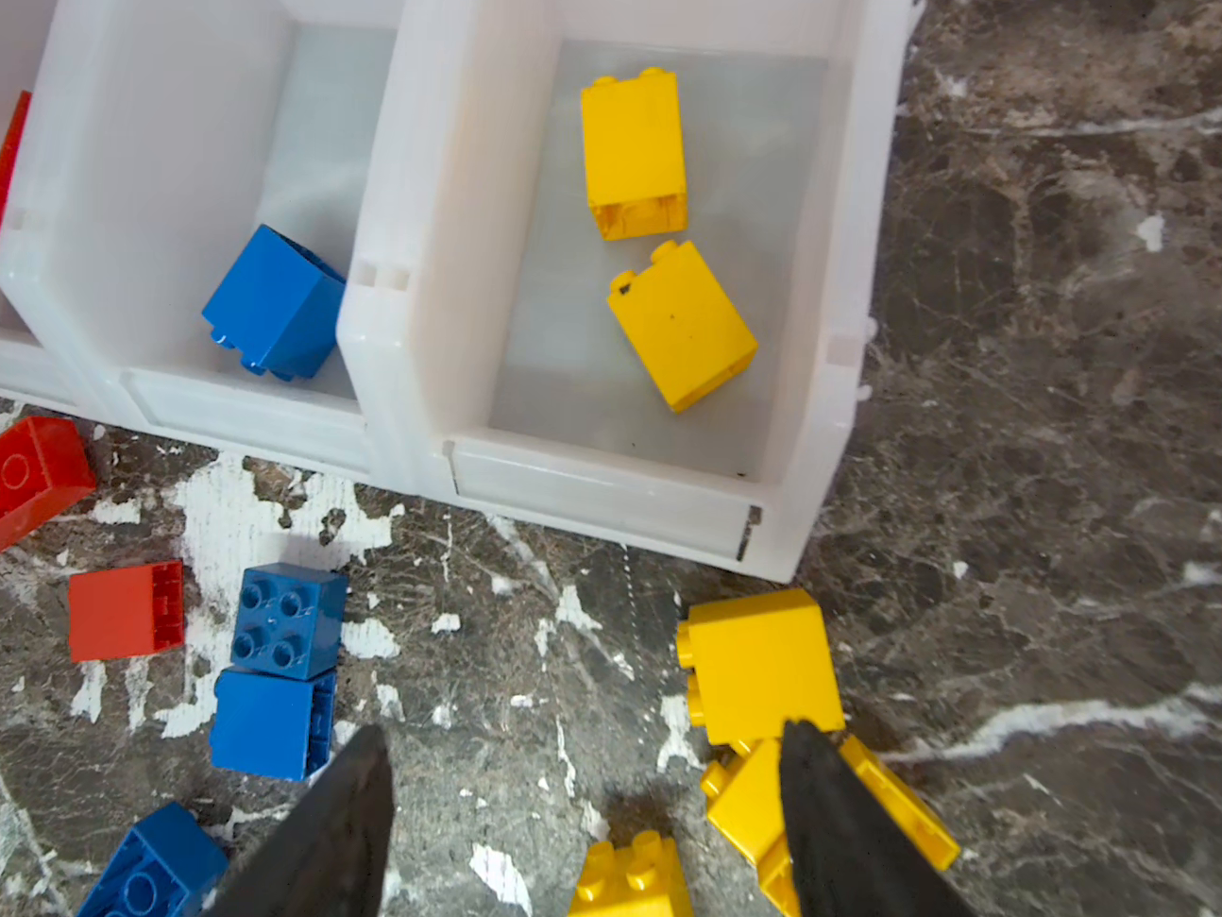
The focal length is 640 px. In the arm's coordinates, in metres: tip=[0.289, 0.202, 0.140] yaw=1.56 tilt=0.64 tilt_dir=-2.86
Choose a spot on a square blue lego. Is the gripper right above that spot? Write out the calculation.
Square blue lego: pixel (275, 307)
Spot straight below the gripper: (657, 609)
Error right in the picture: about -0.128 m
Error up in the picture: about 0.098 m
Picture right, in the arm's axes = (cos(yaw), sin(yaw)) = (cos(1.56), sin(1.56)) = (0.011, 1.000)
Picture up, in the arm's axes = (-sin(yaw), cos(yaw)) = (-1.000, 0.011)
Move = error right * picture right + error up * picture up = -0.128 * (0.011, 1.000) + 0.098 * (-1.000, 0.011) = (-0.099, -0.127) m
Goal = tip + move = (0.289, 0.202) + (-0.099, -0.127) = (0.190, 0.075) m
Distance to move = sqrt((-0.099)^2 + (-0.127)^2) = 0.161 m
Lined up (within 0.02 m)? 0.161 >= 0.02, so no
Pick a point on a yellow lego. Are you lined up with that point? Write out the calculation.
Yellow lego: pixel (684, 327)
Spot straight below the gripper: (657, 609)
Error right in the picture: about 0.014 m
Error up in the picture: about 0.084 m
Picture right, in the arm's axes = (cos(yaw), sin(yaw)) = (cos(1.56), sin(1.56)) = (0.011, 1.000)
Picture up, in the arm's axes = (-sin(yaw), cos(yaw)) = (-1.000, 0.011)
Move = error right * picture right + error up * picture up = 0.014 * (0.011, 1.000) + 0.084 * (-1.000, 0.011) = (-0.084, 0.015) m
Goal = tip + move = (0.289, 0.202) + (-0.084, 0.015) = (0.205, 0.217) m
Distance to move = sqrt((-0.084)^2 + 0.015^2) = 0.085 m
Lined up (within 0.02 m)? 0.085 >= 0.02, so no
